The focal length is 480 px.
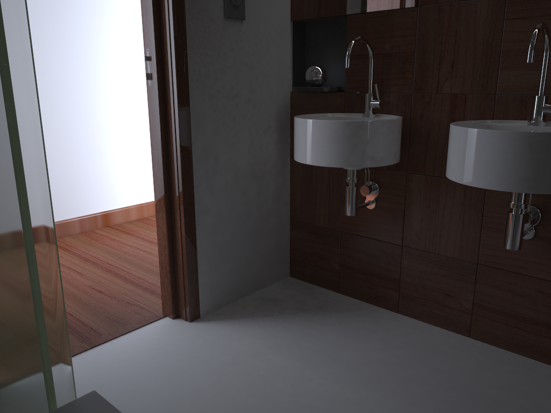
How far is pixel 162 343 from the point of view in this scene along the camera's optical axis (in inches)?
74.1

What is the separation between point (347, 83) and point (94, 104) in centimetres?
192

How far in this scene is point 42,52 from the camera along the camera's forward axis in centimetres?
292

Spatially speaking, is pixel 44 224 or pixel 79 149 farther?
pixel 79 149

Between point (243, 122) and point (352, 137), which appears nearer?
point (352, 137)

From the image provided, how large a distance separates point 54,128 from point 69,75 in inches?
14.0

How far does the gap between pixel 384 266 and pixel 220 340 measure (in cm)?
78

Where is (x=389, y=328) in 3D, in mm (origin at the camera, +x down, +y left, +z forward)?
(510, -477, 1990)

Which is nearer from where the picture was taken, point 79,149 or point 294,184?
point 294,184

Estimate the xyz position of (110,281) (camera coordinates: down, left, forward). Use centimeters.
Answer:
(39, 85, 247)

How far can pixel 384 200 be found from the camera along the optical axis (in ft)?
6.73

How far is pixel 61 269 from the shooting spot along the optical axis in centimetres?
263

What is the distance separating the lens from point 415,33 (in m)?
1.82

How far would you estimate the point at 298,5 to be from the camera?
85.1 inches

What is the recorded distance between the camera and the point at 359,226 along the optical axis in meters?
2.17

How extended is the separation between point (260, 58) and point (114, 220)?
1886 millimetres

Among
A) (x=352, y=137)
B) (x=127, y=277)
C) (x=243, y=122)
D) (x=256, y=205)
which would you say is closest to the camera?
(x=352, y=137)

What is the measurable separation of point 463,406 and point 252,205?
1.19 metres

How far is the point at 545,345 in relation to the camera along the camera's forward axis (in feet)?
5.65

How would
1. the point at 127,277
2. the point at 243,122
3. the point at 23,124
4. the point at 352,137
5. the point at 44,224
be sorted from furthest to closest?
the point at 127,277
the point at 243,122
the point at 352,137
the point at 44,224
the point at 23,124

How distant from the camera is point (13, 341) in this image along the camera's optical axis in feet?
2.52

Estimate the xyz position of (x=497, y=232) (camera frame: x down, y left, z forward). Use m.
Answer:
(0.10, -0.82, 1.76)

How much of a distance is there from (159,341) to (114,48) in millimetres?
2207
